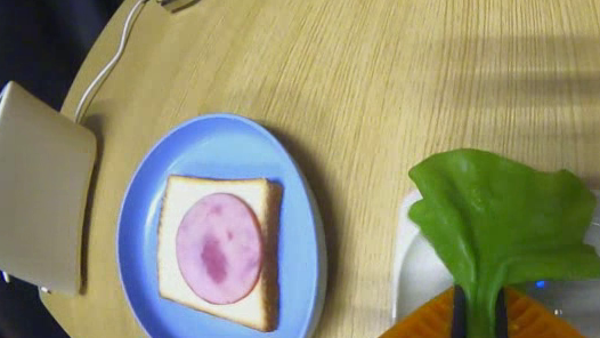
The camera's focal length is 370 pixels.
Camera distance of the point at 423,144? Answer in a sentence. In camera coordinates, the point at 423,144 has a depth of 222 millimeters.
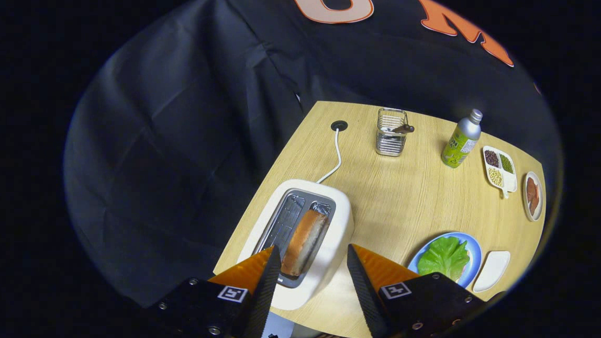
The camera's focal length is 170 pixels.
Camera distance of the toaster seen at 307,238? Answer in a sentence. In camera coordinates, the toaster seen at 307,238 has a depth of 171 millimeters.
